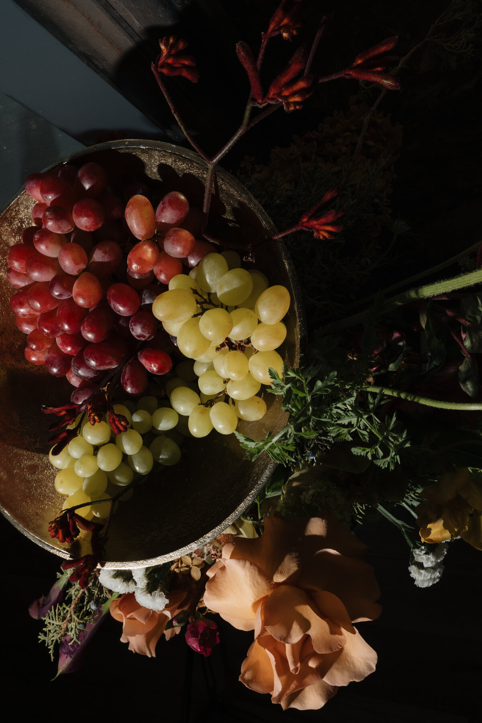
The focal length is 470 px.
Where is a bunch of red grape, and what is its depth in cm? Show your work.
Position in the image: (98, 275)
Edges: (81, 401), (105, 171)
Size in the image = √((105 - 81)² + (401 - 171)²) = 231 px
Actual size ≈ 14.0 cm
Distance from the camera = focal length · actual size / size in the image = 470 · 14.0 / 231 = 28.5 cm
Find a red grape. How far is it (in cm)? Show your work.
Position in the image: (140, 217)
Edges: (136, 195), (145, 238)
Size in the image = √((145 - 136)² + (238 - 195)²) = 44 px
Actual size ≈ 2.5 cm
Distance from the camera = focal length · actual size / size in the image = 470 · 2.5 / 44 = 26.7 cm
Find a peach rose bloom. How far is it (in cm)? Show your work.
Position in the image: (298, 607)
Edges: (277, 517), (319, 707)
Size in the image = √((319 - 277)² + (707 - 517)²) = 195 px
Actual size ≈ 10.4 cm
Distance from the camera = focal length · actual size / size in the image = 470 · 10.4 / 195 = 25.1 cm
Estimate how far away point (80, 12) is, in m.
0.315
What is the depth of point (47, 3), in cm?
30.9
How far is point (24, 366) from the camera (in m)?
0.330
